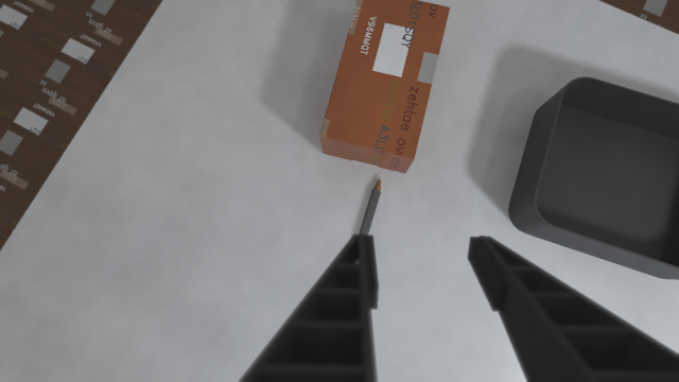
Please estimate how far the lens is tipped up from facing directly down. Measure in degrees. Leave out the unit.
10
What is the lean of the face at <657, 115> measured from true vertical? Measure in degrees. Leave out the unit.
0
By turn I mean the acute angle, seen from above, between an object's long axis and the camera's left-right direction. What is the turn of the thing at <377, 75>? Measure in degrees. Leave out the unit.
75
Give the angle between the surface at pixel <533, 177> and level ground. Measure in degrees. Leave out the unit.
90
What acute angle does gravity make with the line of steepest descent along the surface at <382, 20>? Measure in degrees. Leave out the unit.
90
